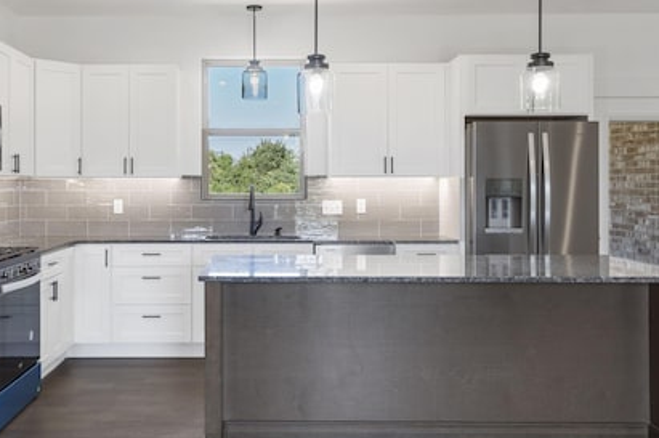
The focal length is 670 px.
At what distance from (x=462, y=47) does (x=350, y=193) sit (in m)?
1.53

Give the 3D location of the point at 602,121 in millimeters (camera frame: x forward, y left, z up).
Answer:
(5775, -2242, 820)

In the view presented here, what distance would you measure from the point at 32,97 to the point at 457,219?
336 centimetres

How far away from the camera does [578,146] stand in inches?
200

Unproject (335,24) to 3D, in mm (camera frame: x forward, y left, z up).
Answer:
(5548, -51, 1628)

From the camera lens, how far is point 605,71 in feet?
18.9

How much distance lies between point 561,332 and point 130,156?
3.42 meters

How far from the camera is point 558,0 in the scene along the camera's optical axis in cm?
526

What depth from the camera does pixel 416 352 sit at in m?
3.44

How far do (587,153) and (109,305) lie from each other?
3.73m

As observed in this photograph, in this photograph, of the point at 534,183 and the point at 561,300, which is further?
the point at 534,183

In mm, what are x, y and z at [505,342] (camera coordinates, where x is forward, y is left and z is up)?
(3474, -865, -608)

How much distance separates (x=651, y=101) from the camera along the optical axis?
582 cm

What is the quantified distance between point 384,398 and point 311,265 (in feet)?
2.51

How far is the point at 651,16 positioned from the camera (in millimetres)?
5766

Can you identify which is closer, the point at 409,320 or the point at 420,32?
the point at 409,320

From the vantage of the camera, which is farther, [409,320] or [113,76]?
[113,76]

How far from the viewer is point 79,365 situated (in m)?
4.87

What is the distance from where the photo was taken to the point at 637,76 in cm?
579

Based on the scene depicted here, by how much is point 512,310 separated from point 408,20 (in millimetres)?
3013

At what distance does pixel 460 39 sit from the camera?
5639mm
